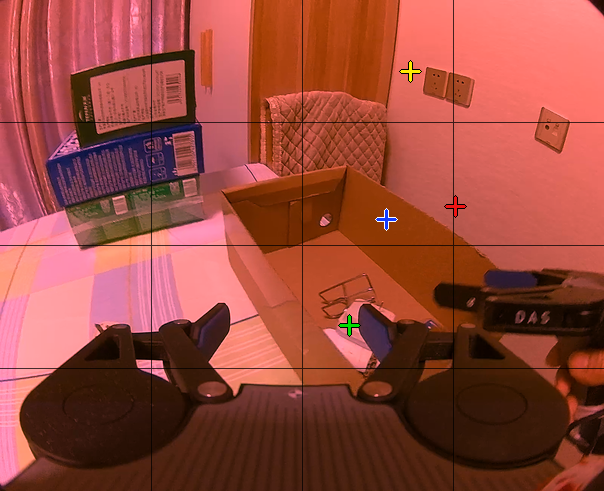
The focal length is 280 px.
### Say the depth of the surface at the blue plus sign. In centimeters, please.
40.1 cm

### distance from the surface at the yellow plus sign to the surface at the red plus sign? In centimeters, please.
45.4 cm

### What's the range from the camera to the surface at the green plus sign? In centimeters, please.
30.5 cm

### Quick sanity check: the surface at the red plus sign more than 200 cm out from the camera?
No

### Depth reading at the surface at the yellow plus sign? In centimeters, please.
73.6 cm

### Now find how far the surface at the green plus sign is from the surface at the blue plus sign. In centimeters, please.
17.5 cm

